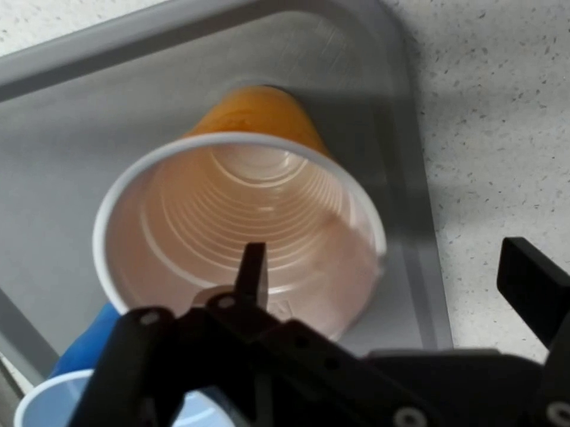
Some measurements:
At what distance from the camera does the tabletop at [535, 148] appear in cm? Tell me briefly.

The scene depth at the tabletop at [535, 148] is 25.0 cm.

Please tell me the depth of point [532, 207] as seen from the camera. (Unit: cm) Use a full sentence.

From the viewpoint of this photo, point [532, 207] is 27.2 cm away.

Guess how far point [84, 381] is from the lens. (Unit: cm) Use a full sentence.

The estimated depth of point [84, 381] from the camera is 21.7 cm.

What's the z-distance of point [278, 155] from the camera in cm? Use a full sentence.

Relative to the camera, point [278, 155] sits at a depth of 24.6 cm.

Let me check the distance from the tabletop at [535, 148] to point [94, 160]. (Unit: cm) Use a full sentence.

Point [94, 160] lies at a distance from the tabletop at [535, 148] of about 25.6 cm.

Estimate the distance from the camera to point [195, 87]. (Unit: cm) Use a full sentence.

Seen from the camera, point [195, 87] lies at a depth of 22.9 cm.

